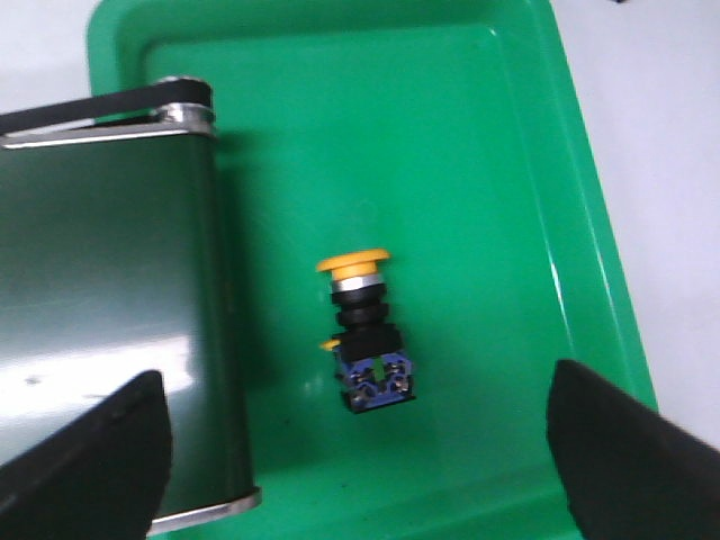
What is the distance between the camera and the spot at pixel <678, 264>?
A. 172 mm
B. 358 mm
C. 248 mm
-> B
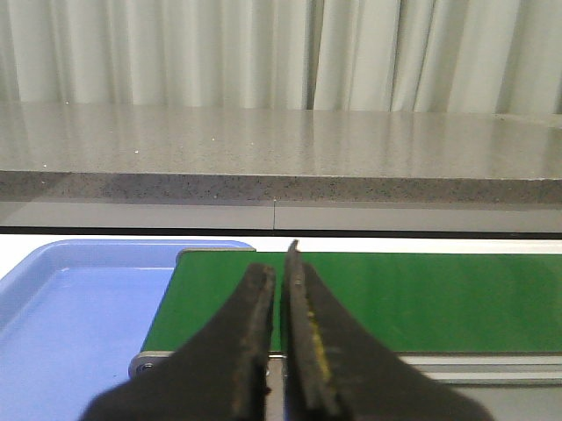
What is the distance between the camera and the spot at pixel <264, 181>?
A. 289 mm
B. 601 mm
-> B
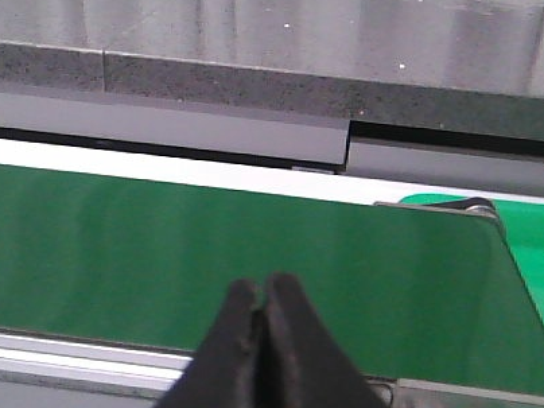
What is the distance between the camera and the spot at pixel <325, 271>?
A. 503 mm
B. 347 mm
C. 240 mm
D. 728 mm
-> B
